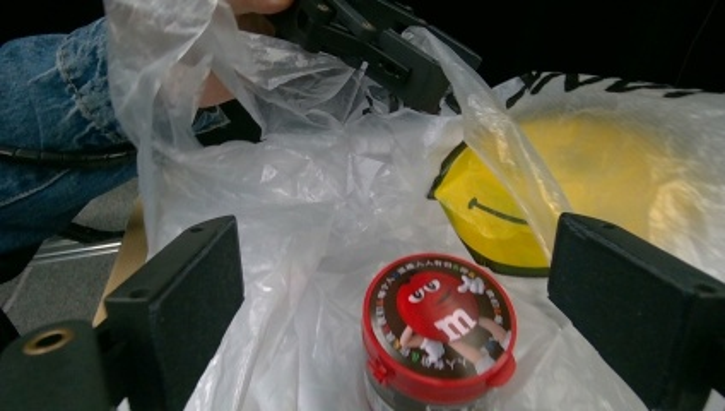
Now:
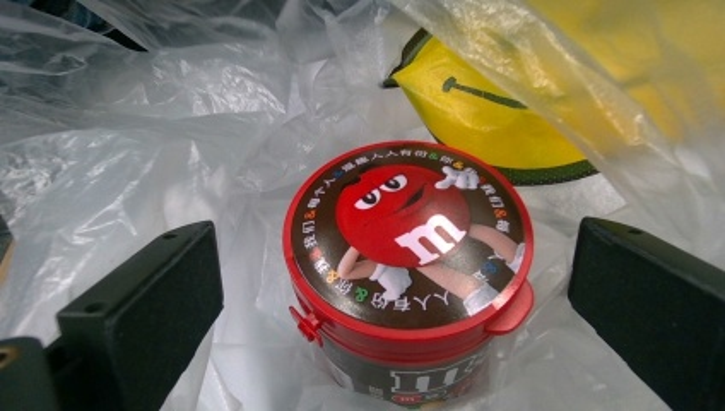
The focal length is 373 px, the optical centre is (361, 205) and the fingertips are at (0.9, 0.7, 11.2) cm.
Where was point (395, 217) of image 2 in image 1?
[433, 309]
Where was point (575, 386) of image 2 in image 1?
out of view
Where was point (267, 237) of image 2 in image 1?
[322, 302]
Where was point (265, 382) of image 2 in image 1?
[313, 409]
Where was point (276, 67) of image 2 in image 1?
[341, 155]
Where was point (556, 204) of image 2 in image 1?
[539, 291]
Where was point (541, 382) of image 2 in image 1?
out of view
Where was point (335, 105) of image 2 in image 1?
[388, 198]
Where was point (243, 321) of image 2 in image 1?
[303, 366]
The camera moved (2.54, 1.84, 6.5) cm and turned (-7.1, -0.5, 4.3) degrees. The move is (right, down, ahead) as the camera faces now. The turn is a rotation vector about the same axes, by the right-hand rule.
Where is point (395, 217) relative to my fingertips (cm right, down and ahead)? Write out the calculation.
In image 1: (433, 309)
Lens distortion: small
With the camera's turn undone = (433, 309) rotated by (7.1, 0.5, -4.3) degrees = (440, 255)
Disparity in x = 440 − 395 = 45 px
Pixels from centre = 440 − 361 = 79 px
Depth = (focal length × move right − pixels from centre × move ahead) / disparity = (373 × 2.54 − 79 × 6.5) / 45 = (947.42 − 513.5) / 45 = 433.92 / 45 = 9.6 cm
Right of the camera = (x − centre x) × depth / focal length = (395 − 361) × 9.6 / 373 = 0.9 cm
Down from the camera = (y − centre y) × depth / focal length = (217 − 205) × 9.6 / 373 = 0.3 cm
From the fingertips = (right, down, depth) − fingertips = (0.9, 0.3, 9.6) − (0.9, 0.7, 11.2) = (0.0, -0.4, -1.6) cm
Between the fingers? yes
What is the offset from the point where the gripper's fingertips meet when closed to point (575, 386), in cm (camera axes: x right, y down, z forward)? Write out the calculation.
In image 1: out of view, so can't triangulate
Depth by eye ≈ 13.6 cm
Right of the camera = (x − centre x) × depth / focal length = (575 − 361) × 13.6 / 373 = 7.8 cm
Down from the camera = (y − centre y) × depth / focal length = (386 − 205) × 13.6 / 373 = 6.6 cm
From the fingertips = (right, down, depth) − fingertips = (7.8, 6.6, 13.6) − (0.9, 0.7, 11.2) = (6.9, 5.9, 2.4) cm
Between the fingers? no
